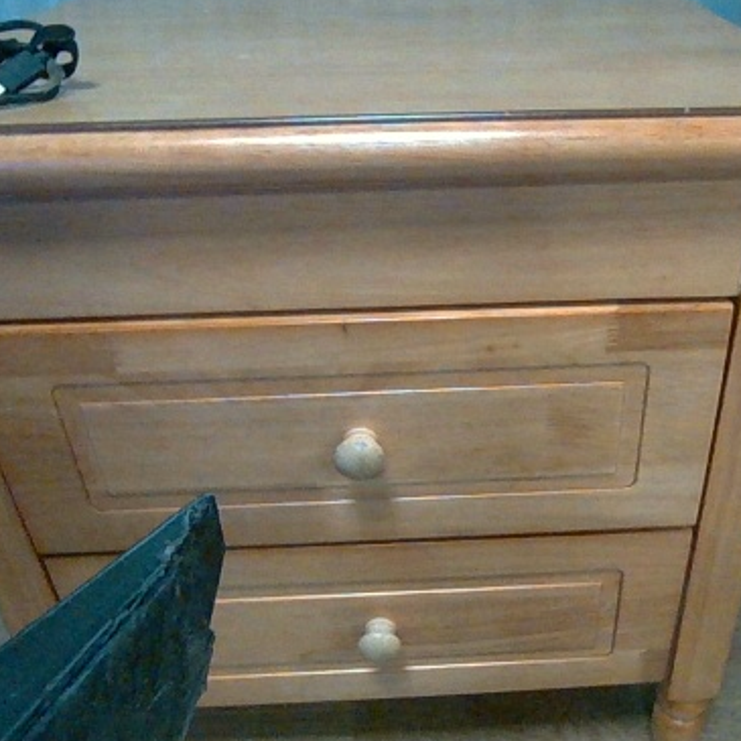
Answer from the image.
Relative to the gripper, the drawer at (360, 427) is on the left.
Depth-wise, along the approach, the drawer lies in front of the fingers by 10.1 inches.
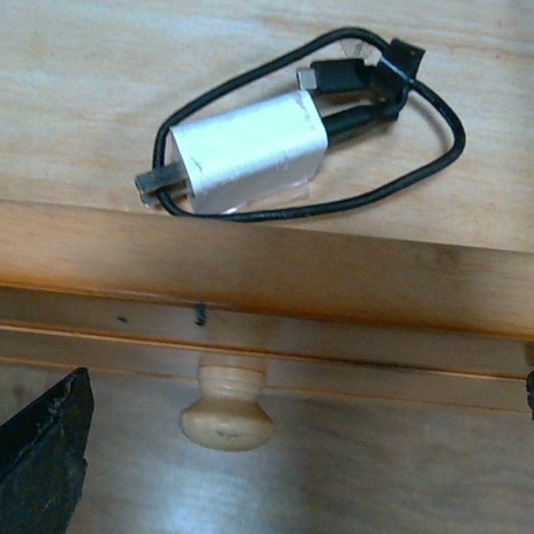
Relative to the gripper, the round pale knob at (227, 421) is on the left.
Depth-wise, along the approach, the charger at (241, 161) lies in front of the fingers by 3.3 inches.
